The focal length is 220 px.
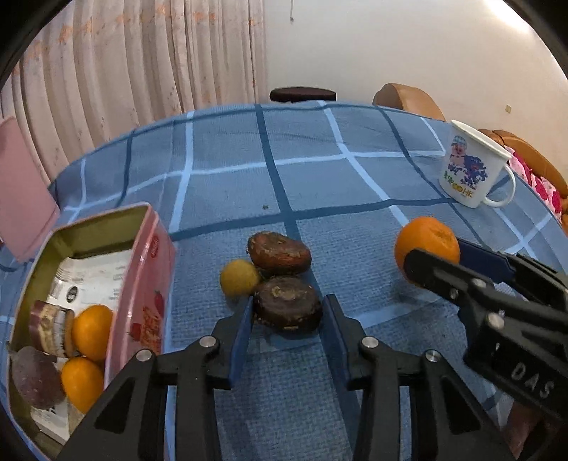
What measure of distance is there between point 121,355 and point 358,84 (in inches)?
99.82

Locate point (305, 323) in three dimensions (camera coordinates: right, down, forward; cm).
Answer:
(1.0, 4.1, 10.7)

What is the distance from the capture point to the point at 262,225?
18.1 cm

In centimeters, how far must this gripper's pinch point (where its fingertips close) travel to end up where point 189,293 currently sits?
6.8

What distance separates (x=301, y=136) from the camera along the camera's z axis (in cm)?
27.6

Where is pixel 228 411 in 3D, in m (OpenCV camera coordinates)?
(-0.031, 0.090, 0.089)

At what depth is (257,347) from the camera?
116 millimetres

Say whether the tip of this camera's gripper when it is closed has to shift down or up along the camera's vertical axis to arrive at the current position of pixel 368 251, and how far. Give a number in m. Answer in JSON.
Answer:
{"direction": "up", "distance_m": 0.029}

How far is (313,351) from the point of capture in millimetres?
115

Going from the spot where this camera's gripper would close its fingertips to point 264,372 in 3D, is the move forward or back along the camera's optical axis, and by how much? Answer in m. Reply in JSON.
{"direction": "back", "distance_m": 0.024}

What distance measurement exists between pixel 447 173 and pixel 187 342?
1.088 feet

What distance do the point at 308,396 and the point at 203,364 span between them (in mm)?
66

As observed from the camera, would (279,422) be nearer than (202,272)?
Yes

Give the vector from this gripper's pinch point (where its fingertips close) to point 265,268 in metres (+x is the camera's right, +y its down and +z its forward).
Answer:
(-0.013, -0.020, 0.000)

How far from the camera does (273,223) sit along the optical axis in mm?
182

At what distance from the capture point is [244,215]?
189mm

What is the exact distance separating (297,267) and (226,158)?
0.192m

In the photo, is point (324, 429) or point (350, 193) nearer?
point (324, 429)

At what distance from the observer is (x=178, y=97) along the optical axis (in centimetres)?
95.1

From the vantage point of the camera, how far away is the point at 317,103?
0.957ft

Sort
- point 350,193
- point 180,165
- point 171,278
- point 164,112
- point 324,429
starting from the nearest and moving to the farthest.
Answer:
point 324,429
point 171,278
point 350,193
point 180,165
point 164,112

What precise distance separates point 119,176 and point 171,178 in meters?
0.107

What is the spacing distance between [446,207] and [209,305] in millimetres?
266

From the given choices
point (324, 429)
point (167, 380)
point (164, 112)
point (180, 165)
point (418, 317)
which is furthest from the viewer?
point (164, 112)

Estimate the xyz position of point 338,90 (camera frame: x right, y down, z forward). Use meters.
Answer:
(0.552, -1.640, 1.855)

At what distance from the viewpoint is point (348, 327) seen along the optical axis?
0.087 metres
